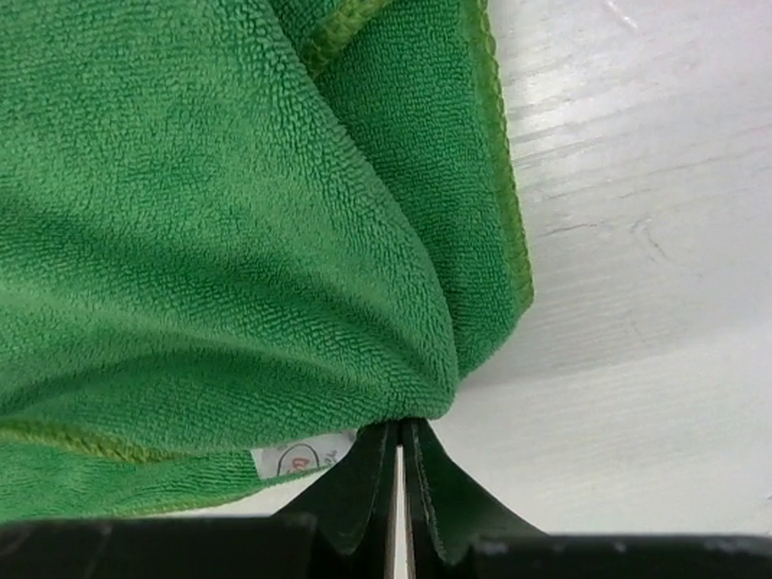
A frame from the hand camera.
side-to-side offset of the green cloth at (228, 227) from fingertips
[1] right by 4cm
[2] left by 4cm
[2] left by 4cm

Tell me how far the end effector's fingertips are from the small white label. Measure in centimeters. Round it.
2cm

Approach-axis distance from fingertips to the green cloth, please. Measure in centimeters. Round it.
2cm

